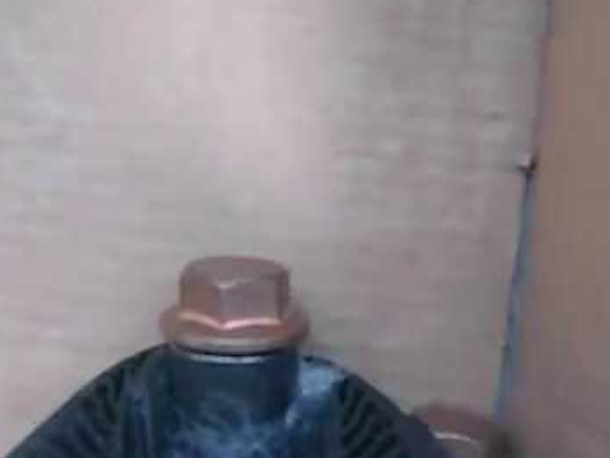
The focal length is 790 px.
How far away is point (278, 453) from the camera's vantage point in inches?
4.58

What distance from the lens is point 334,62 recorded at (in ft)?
0.44

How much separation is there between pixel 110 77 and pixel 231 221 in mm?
32

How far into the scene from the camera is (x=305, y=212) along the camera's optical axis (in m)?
0.14

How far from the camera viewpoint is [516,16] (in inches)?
5.34

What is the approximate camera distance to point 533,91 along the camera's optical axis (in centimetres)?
13.7

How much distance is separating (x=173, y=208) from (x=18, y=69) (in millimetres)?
36

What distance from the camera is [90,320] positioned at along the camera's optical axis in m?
0.14

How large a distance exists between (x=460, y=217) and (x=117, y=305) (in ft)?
0.20

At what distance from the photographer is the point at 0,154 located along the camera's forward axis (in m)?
0.14

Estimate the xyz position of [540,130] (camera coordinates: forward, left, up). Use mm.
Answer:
(136, -41, 17)

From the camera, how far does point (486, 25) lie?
135 mm

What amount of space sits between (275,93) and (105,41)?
30 mm

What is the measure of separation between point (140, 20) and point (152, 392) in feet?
0.21

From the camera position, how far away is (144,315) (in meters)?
0.14

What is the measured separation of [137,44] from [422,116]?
5.0 cm

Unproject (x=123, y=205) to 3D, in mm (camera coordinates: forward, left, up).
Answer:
(137, 31, 4)

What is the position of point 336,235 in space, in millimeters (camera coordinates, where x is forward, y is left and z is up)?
(136, -5, -1)
